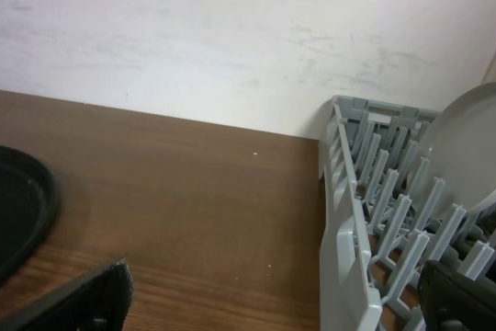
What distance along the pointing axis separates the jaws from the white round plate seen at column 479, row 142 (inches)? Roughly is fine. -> about 11 inches
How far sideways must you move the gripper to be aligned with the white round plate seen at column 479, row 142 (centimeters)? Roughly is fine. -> right by 26 centimeters
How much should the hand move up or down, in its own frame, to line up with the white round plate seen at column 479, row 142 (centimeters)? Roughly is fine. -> down by 6 centimeters
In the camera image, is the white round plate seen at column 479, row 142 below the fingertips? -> no
